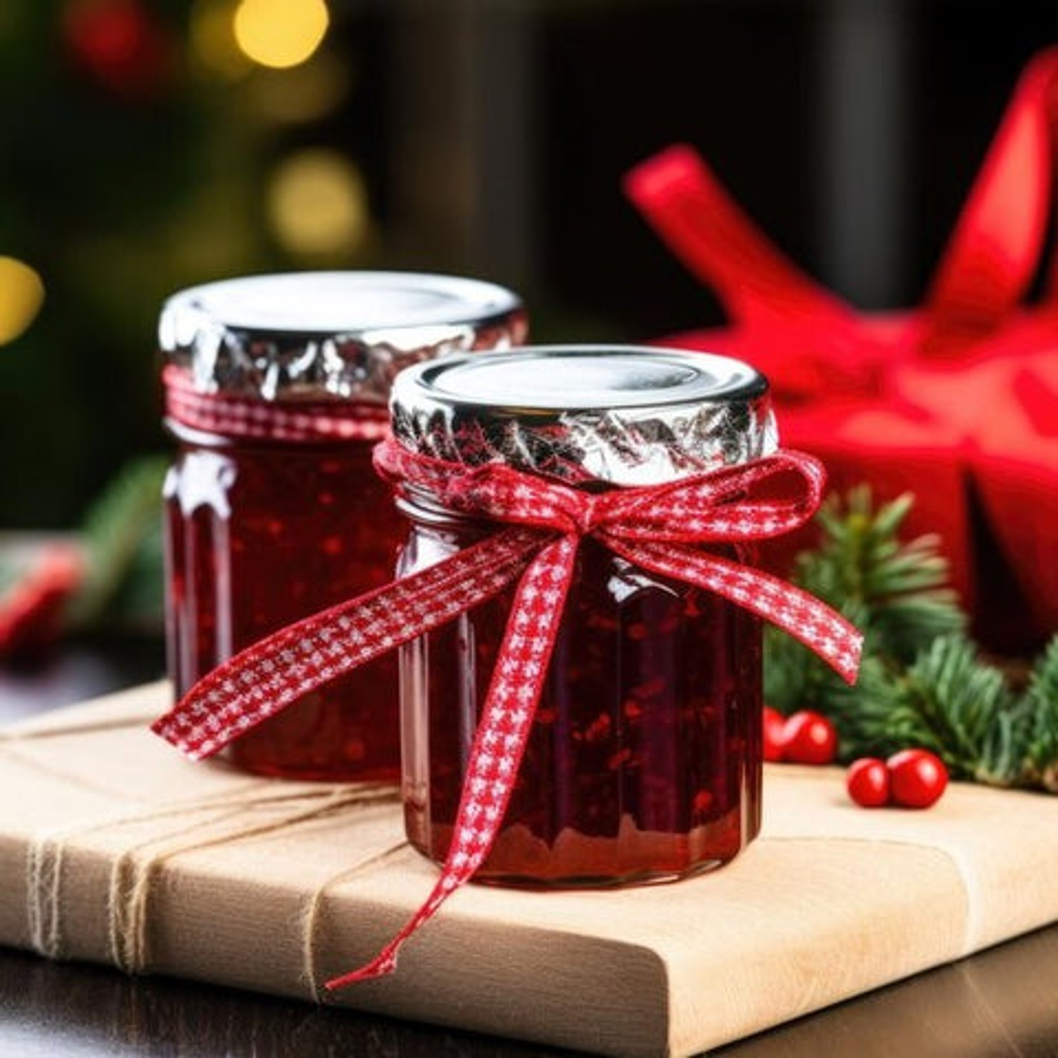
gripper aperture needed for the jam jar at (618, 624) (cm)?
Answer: About 5.8 centimeters, judging by the image.
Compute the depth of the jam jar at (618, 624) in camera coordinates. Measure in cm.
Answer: Roughly 64.2 centimeters from the viewpoint.
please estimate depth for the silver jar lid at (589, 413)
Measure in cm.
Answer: 63.5 centimeters, roughly.
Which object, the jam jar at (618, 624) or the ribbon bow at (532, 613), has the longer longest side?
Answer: The ribbon bow is physically larger.
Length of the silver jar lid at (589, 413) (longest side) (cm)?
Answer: I'd guess 6.2 centimeters.
